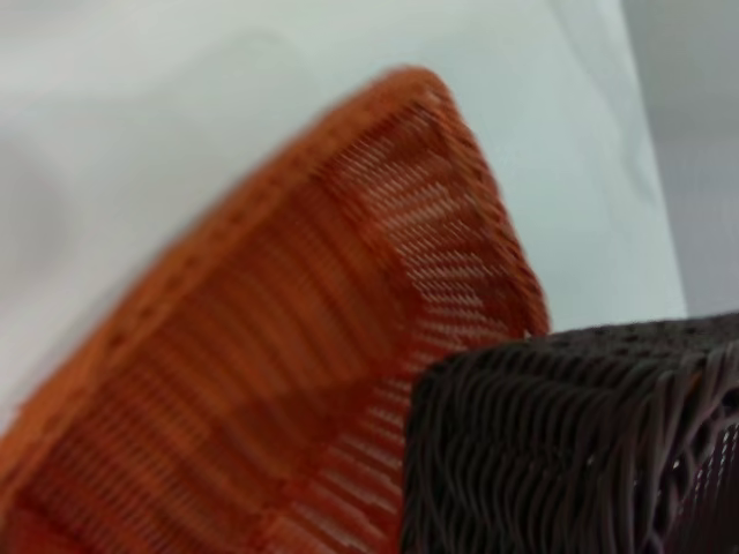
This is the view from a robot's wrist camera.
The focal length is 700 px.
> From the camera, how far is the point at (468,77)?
Around 0.481 m.
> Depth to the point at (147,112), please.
Maybe 0.325 m.
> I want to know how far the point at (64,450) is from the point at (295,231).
~0.153 m
